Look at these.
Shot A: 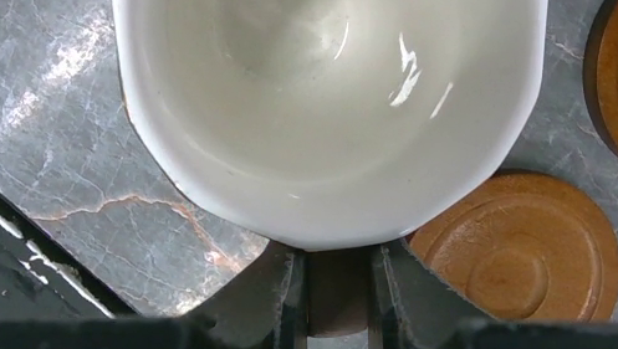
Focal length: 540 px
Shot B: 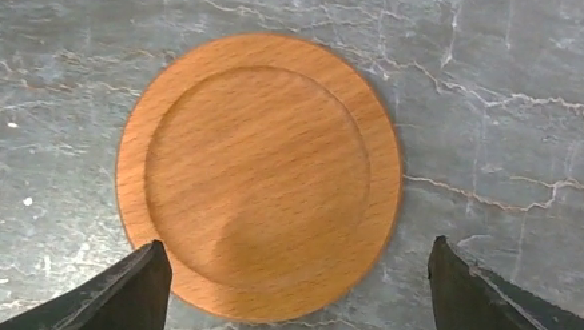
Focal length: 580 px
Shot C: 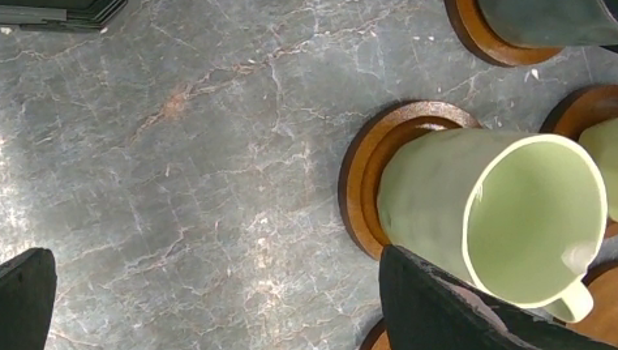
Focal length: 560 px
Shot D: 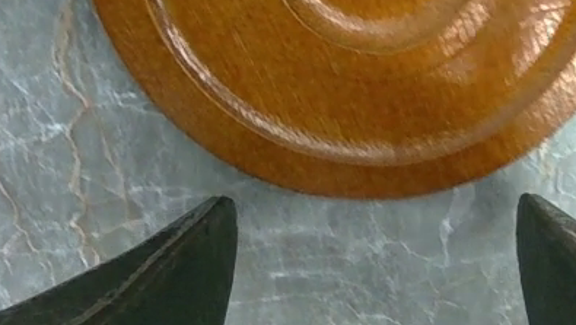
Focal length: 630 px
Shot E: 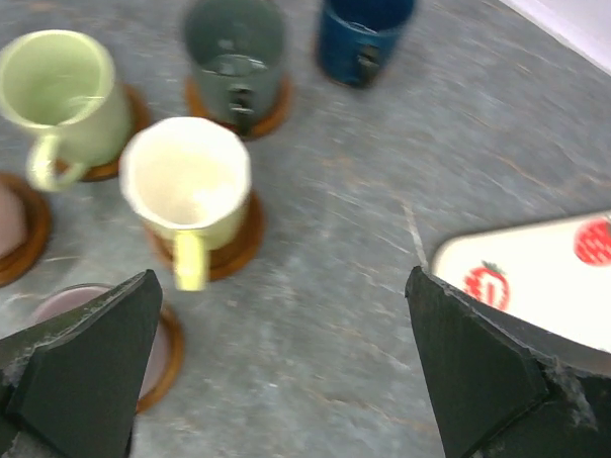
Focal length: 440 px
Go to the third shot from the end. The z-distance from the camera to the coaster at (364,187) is 35.3 cm.
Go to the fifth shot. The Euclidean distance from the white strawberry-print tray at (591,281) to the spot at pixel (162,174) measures 41.6 cm.
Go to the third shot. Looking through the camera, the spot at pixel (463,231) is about 27.8 cm away.
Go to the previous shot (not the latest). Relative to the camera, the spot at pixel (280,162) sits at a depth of 13.8 cm.
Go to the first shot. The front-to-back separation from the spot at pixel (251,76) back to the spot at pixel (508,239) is 10.9 cm.
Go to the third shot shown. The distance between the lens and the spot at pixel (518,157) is 32.2 cm.
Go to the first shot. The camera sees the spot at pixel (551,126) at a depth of 23.6 cm.
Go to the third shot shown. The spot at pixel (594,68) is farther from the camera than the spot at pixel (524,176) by 9.1 cm.
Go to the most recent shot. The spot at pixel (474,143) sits 47.2 cm from the camera.
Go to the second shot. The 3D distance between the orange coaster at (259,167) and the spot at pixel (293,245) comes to 2.6 cm.
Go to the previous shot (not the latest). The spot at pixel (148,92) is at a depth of 13.4 cm.
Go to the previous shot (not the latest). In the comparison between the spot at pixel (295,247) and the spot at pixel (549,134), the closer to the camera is the spot at pixel (549,134).
